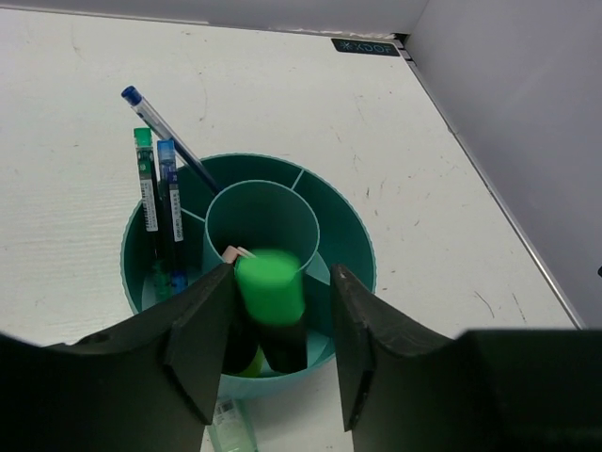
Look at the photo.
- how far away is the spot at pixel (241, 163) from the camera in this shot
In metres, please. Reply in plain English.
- About 0.257 meters.
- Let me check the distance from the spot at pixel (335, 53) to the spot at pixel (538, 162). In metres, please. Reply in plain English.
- It's about 0.305 meters.
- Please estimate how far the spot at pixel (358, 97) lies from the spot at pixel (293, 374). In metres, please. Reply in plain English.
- 0.394 meters
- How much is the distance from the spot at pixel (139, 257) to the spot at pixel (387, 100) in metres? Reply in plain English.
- My estimate is 0.402 meters.
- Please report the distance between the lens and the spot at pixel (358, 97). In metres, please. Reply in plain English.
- Around 0.485 meters.
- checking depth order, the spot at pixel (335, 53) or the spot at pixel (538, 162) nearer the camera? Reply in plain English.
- The spot at pixel (538, 162) is closest.
